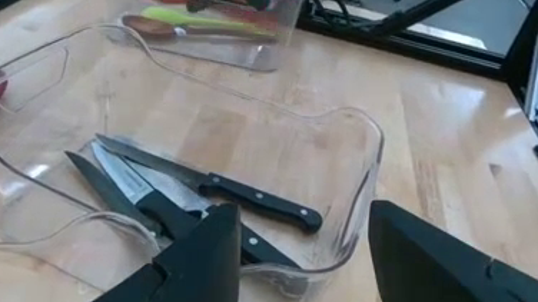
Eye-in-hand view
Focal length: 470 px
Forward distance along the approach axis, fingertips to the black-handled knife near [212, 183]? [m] 0.246 metres
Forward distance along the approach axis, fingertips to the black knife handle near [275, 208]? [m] 0.231 metres
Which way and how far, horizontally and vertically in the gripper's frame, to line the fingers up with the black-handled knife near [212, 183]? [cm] 4.8 centimetres left; 11.0 centimetres down
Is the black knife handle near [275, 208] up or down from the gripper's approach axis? down
